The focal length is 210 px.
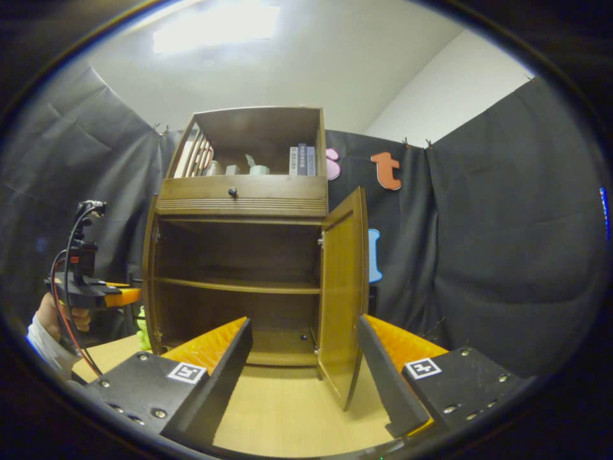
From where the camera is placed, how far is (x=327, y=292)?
505mm

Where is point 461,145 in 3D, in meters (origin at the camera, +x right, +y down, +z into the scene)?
(0.976, -0.603, 0.895)

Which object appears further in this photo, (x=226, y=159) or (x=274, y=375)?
(x=226, y=159)

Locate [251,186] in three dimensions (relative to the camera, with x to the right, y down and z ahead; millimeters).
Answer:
(-172, -154, 609)

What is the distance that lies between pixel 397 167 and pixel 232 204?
109.3 centimetres

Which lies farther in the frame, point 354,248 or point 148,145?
point 148,145

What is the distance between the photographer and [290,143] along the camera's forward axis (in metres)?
1.023

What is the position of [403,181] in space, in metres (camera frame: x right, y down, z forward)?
(0.618, -0.356, 1.166)

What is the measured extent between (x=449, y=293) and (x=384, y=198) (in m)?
0.742

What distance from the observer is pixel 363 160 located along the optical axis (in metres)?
1.178

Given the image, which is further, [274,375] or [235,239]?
[235,239]

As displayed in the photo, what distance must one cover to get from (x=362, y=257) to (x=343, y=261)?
0.106 metres

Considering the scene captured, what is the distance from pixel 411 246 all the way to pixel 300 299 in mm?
692

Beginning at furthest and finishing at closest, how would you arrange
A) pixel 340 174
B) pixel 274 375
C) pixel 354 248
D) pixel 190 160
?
pixel 340 174 > pixel 190 160 > pixel 274 375 > pixel 354 248

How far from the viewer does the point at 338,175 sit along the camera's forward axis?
3.675 ft

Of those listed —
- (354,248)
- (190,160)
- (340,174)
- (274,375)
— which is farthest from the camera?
(340,174)

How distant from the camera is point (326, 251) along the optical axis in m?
0.561

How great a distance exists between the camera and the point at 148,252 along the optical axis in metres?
0.422

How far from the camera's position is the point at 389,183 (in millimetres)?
1152

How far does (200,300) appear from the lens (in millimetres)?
823

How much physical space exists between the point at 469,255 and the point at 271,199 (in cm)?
102.5

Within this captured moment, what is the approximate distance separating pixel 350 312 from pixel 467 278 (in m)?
0.908

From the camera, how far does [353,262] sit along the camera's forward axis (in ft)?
1.131
